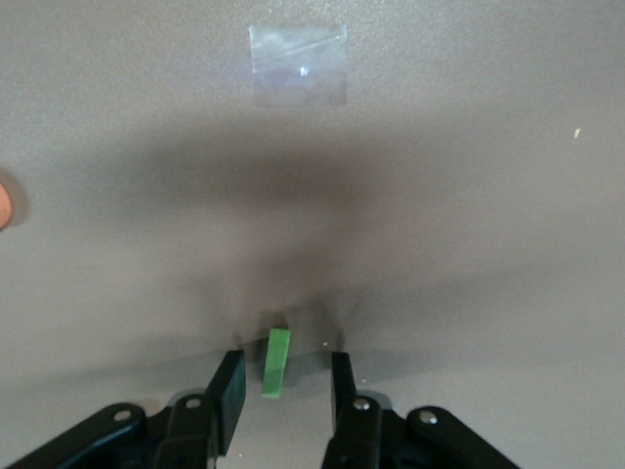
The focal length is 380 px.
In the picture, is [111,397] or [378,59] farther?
[111,397]

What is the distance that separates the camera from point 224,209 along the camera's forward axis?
135mm

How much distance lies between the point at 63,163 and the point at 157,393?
0.332ft

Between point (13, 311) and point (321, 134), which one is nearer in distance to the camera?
point (321, 134)

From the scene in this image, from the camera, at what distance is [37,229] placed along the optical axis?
139mm

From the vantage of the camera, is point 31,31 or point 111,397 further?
point 111,397

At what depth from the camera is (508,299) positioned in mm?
145

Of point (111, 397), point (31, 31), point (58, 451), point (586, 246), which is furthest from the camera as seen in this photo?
point (111, 397)

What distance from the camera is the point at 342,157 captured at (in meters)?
0.128

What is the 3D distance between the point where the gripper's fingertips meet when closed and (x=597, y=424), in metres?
0.137

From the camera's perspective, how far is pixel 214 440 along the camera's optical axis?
11.5 cm

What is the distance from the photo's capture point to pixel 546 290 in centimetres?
14.4

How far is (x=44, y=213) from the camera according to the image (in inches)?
5.38

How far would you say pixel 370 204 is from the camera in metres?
0.134

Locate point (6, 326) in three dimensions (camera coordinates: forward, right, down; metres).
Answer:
(0.153, -0.126, 0.037)

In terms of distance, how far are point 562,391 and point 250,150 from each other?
0.162m

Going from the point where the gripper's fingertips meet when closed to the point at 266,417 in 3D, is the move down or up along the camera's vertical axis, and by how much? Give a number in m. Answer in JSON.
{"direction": "down", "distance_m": 0.021}

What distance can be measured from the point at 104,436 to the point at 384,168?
0.376 ft

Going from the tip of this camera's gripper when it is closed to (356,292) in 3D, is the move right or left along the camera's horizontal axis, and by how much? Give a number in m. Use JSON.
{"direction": "right", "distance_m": 0.027}

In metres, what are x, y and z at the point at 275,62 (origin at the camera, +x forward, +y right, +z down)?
(0.118, -0.012, -0.055)

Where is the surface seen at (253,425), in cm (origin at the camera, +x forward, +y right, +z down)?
(16.9, -2.8, 8.5)

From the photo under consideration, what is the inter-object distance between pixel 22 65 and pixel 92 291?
8.1 cm

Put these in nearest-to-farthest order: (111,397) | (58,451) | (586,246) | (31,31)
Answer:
(58,451)
(31,31)
(586,246)
(111,397)

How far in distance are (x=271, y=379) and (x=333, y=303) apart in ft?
0.129

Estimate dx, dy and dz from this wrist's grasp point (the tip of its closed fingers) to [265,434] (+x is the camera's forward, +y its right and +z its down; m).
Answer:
(0.006, -0.012, 0.030)

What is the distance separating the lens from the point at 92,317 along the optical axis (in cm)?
15.1

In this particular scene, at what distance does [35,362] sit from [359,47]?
0.179 m
